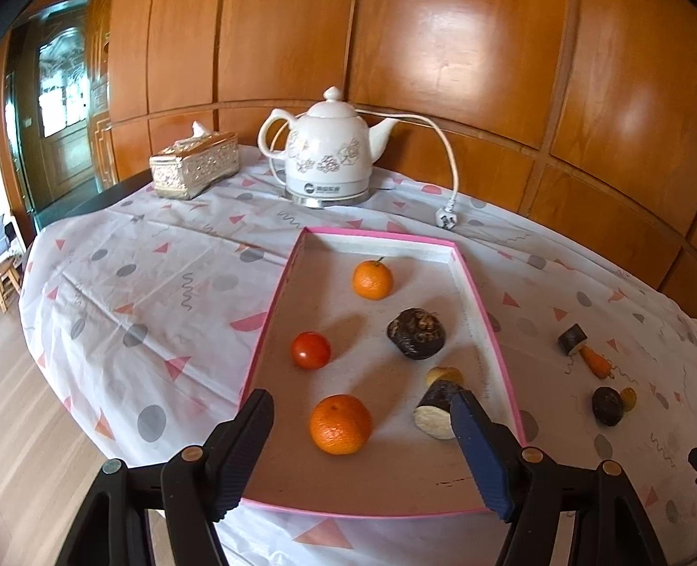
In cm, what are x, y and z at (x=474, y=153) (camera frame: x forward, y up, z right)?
(46.9, 23.9, 22.2)

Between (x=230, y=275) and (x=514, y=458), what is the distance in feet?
1.038

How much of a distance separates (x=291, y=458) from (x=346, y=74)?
0.612 meters

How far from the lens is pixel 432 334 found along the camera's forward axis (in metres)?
0.232

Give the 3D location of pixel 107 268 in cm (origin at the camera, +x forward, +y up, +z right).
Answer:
(32.1, 3.1, -34.0)

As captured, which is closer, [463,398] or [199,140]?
[463,398]

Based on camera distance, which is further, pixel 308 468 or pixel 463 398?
pixel 308 468

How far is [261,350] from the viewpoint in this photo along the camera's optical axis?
209mm

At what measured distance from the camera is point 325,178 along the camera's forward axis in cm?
44.3

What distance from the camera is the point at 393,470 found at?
16.3cm

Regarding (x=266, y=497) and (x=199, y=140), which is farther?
(x=199, y=140)

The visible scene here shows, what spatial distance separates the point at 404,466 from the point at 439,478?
0.025 metres

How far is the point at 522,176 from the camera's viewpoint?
0.449 m

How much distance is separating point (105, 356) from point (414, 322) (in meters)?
0.291

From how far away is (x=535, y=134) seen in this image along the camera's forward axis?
397 millimetres

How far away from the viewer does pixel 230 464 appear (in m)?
0.067

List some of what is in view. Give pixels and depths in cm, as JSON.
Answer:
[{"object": "tomato", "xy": [310, 350], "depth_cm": 21.3}, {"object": "dark round fruit", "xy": [416, 333], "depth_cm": 23.2}, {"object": "tissue box", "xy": [196, 164], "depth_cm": 48.5}, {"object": "white kettle", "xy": [327, 156], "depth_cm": 42.2}, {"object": "pink-rimmed tray", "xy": [494, 344], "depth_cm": 22.2}]

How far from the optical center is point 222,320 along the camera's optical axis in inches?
10.36
